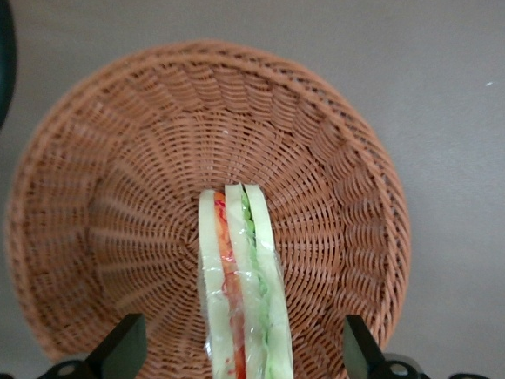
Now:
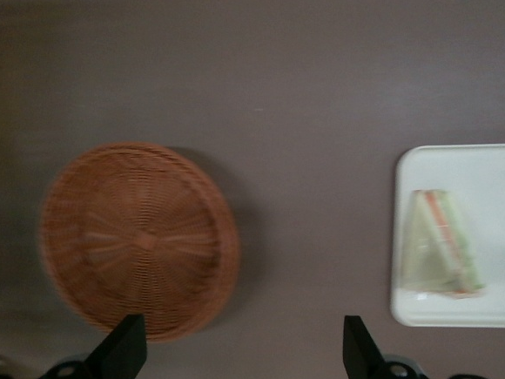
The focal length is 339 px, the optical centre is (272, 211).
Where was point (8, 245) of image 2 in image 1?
out of view
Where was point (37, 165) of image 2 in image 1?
[47, 46]
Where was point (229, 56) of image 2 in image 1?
out of view
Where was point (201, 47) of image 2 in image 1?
out of view
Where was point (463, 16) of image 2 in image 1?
out of view
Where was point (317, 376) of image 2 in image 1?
out of view
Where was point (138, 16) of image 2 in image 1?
out of view
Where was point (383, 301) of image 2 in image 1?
out of view
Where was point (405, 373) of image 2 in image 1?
on the gripper
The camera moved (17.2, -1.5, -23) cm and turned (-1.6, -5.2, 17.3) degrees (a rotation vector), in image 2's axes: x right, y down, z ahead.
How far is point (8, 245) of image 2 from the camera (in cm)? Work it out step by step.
In image 1: out of view, so can't triangulate
Depth by eye ≈ 54.8 cm
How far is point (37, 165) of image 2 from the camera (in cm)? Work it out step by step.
In image 1: (47, 46)
Lens distortion: small
With the camera's turn undone = (47, 46) rotated by (1.6, 5.2, -17.3) degrees = (49, 111)
Shift in y = 111 - 165 = -54 px
Pixels from centre = 111 - 211 = -100 px
Depth = (focal length × move down - pixels from centre × move ahead) / shift = (339 × (-1.5) - (-100) × (-23)) / (-54) = (-508.5 - 2300) / (-54) = -2808.5 / (-54) = 52.0 cm
